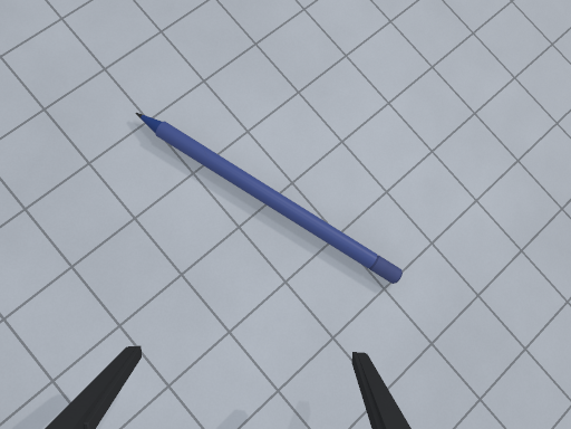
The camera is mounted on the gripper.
Of the pen located at (273, 199) and pixel (530, 117), which do my fingertips lie closer to?
The pen located at (273, 199)
Moving forward 34 mm along where it's aimed, does the hand stay short of pixel (308, 186)?
Yes
What's the horizontal offset of pixel (347, 411) from the tool tip in this view?
Right: 41 mm
teleop check: sideways distance from claw to pixel (308, 186)?
Right: 25 mm
Could you estimate how far pixel (347, 411) is from the camera?
165 mm
In image space from the wrist cam, does the gripper go up or down toward pixel (308, 186)?
Up
